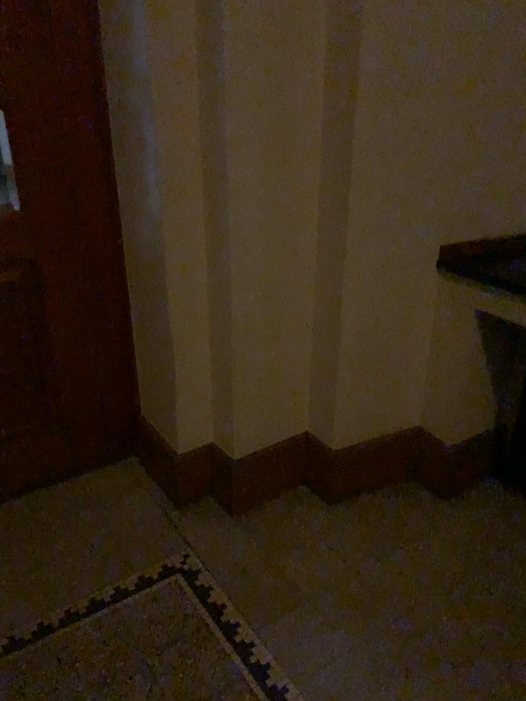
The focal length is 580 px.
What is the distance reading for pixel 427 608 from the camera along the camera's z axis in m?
1.80

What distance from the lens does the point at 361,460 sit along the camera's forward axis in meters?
2.22

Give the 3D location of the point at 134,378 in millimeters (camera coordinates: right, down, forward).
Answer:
(-504, 138, 2289)

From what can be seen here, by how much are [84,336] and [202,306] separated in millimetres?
532

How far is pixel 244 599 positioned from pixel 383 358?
37.2 inches

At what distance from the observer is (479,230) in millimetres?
2064

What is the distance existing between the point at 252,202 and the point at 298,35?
48 centimetres

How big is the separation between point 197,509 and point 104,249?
103 cm

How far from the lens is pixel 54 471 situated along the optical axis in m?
2.31

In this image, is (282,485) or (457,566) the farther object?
(282,485)

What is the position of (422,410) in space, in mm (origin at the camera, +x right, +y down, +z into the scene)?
(616, 262, 2232)

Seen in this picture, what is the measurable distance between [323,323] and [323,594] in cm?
90

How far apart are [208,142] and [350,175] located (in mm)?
435

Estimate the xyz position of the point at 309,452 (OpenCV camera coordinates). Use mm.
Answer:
(187, 427, 2271)

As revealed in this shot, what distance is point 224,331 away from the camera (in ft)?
6.25

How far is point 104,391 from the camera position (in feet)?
7.58

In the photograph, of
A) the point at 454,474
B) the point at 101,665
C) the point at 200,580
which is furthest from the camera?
the point at 454,474

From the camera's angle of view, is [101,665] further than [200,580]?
No

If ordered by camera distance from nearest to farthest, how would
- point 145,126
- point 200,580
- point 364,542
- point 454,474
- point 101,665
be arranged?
point 101,665 < point 145,126 < point 200,580 < point 364,542 < point 454,474

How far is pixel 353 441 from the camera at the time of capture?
2.19 metres

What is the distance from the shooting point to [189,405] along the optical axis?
6.95 feet

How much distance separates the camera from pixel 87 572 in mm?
1916

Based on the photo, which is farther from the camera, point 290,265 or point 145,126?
point 290,265
